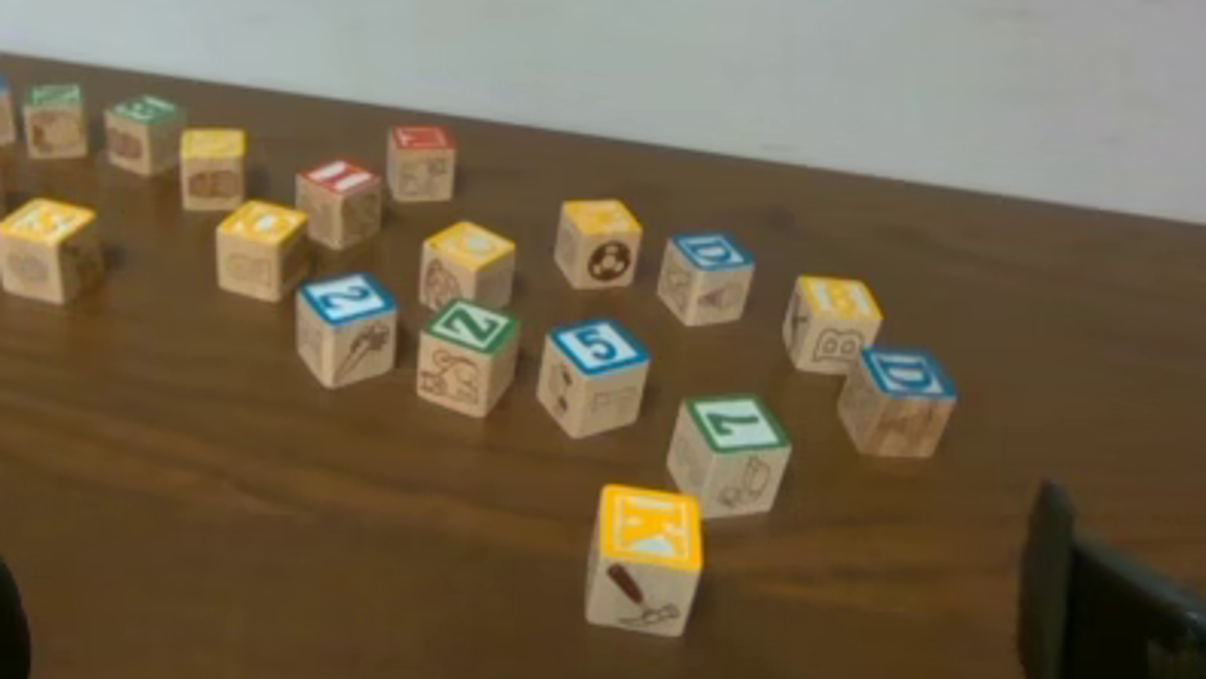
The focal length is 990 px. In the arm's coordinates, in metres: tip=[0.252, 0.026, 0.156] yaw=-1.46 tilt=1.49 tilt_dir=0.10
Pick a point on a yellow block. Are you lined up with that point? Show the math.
Yellow block: at (653, 537)
Going straight down, the gripper lands: below the image
Error right in the image ≈ 0.054 m
Error up in the image ≈ 0.149 m
Image right, in the arm's axes = (cos(yaw), sin(yaw)) = (cos(-1.46), sin(-1.46)) = (0.111, -0.994)
Image up, in the arm's axes = (-sin(yaw), cos(yaw)) = (0.994, 0.111)
Move = error right * image right + error up * image up = 0.054 * (0.111, -0.994) + 0.149 * (0.994, 0.111) = (0.154, -0.037) m
Target = tip + move = (0.252, 0.026) + (0.154, -0.037) = (0.406, -0.011) m
Length of the move = sqrt(0.154^2 + (-0.037)^2) = 0.158 m
Lined up (within 0.02 m)? 0.158 >= 0.02, so no
